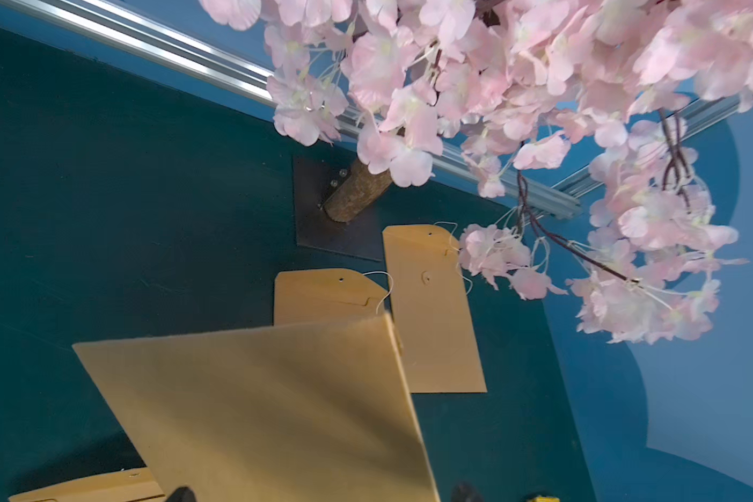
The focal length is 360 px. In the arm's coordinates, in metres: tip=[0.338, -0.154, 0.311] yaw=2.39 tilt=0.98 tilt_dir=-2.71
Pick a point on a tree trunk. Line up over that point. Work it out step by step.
Tree trunk: pixel (364, 187)
Where the gripper would land: (255, 479)
Error right in the picture: about 0.176 m
Error up in the picture: about 0.296 m
Picture right, in the arm's axes = (cos(yaw), sin(yaw)) = (cos(2.39), sin(2.39)) = (-0.731, 0.683)
Picture up, in the arm's axes = (-sin(yaw), cos(yaw)) = (-0.683, -0.731)
Move = error right * picture right + error up * picture up = 0.176 * (-0.731, 0.683) + 0.296 * (-0.683, -0.731) = (-0.331, -0.096) m
Target = tip + move = (0.338, -0.154) + (-0.331, -0.096) = (0.007, -0.250) m
Length of the move = sqrt((-0.331)^2 + (-0.096)^2) = 0.345 m
Lined up already (within 0.02 m)? 0.345 >= 0.02, so no
